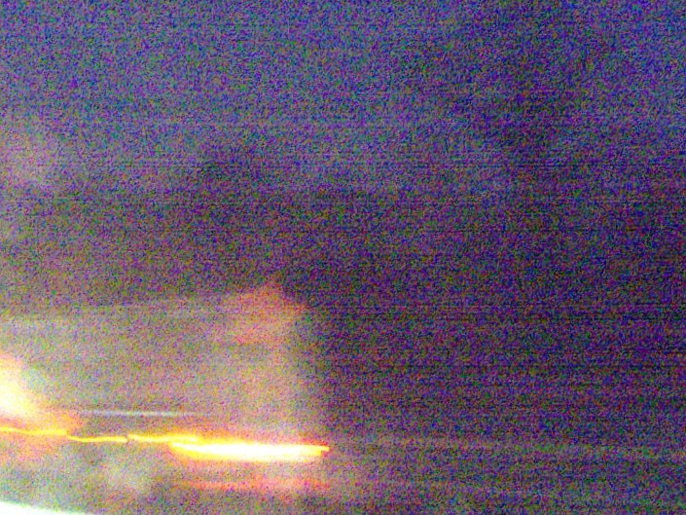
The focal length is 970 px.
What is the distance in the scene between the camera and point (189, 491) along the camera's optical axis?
19.1 meters

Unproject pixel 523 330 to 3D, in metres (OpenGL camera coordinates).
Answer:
(10.28, -4.10, -55.45)

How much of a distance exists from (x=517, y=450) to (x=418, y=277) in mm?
10640

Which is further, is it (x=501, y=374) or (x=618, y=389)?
(x=501, y=374)

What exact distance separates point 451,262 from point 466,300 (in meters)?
1.80

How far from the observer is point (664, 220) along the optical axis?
167 ft

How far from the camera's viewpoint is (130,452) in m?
23.6

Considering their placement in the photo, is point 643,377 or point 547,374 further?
point 547,374

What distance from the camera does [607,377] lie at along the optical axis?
38.9 meters

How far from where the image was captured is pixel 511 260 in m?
45.6

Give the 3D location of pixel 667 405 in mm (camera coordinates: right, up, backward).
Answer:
(11886, -5301, -35473)

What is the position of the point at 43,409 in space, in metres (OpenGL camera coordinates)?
(-8.08, -3.99, -25.75)

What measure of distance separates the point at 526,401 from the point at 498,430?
87.2 inches

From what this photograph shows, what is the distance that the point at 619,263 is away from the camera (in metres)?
51.4

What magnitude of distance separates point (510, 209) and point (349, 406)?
36272 millimetres

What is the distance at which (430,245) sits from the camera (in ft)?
135

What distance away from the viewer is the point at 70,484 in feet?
24.2

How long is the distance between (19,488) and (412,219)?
137ft

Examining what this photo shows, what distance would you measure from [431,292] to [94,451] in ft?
65.4

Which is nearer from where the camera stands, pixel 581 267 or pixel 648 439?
pixel 648 439

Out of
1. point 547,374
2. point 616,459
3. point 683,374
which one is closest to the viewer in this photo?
point 616,459

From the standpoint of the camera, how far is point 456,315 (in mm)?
41607

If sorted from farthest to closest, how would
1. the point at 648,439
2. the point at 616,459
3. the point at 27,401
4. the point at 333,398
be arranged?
the point at 648,439 > the point at 616,459 > the point at 27,401 > the point at 333,398
